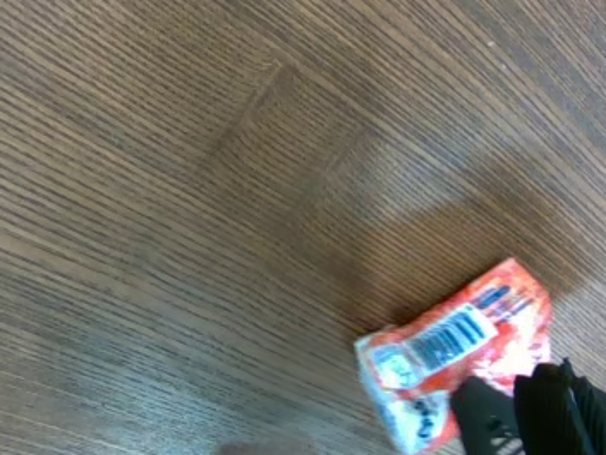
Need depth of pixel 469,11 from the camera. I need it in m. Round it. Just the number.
0.19

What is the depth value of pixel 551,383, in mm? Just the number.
93

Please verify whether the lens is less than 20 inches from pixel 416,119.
yes

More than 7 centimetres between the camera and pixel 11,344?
yes

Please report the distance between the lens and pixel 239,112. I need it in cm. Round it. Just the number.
17

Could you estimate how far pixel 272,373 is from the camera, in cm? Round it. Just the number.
22

